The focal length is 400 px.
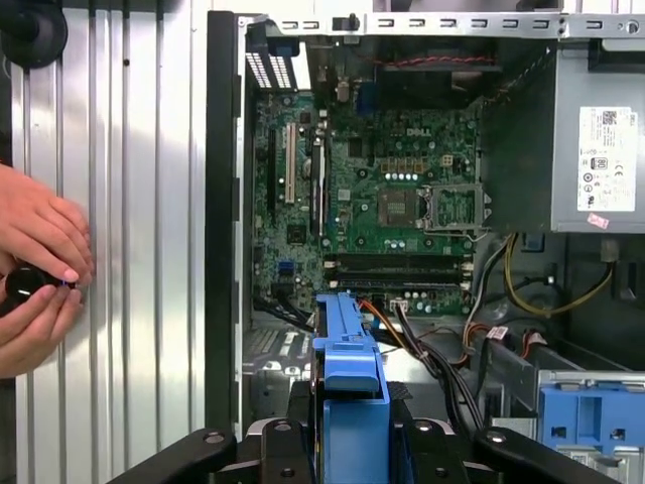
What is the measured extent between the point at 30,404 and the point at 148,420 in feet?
0.485

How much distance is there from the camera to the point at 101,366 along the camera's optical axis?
0.476 meters

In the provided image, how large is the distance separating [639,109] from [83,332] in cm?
59.0

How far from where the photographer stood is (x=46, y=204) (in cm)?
44.3

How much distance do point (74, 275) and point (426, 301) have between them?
38.5 cm

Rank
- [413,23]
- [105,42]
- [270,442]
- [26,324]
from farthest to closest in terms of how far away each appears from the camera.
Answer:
[105,42] → [26,324] → [413,23] → [270,442]

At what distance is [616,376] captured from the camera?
0.968 feet

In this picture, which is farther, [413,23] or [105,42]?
[105,42]

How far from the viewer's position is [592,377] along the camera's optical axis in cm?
29.4

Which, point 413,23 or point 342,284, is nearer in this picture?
point 413,23

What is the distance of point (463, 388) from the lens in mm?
372

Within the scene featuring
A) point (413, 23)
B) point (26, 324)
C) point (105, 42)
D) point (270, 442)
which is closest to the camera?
point (270, 442)

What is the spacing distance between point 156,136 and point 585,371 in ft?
1.576

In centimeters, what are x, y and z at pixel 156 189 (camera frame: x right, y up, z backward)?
(-19.2, 6.7, -46.8)

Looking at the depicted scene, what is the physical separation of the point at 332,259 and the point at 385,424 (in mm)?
306

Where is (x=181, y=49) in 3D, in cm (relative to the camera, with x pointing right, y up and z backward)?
(-16.1, 22.9, -46.2)

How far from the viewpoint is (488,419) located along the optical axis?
0.375 meters

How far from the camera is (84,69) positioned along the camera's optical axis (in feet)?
1.528

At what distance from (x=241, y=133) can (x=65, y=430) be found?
0.445m

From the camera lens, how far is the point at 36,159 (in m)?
0.471

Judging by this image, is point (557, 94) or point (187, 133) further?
point (187, 133)

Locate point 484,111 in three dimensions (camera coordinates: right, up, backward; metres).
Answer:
(0.178, 0.147, -0.432)

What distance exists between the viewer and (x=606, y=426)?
29.2 centimetres
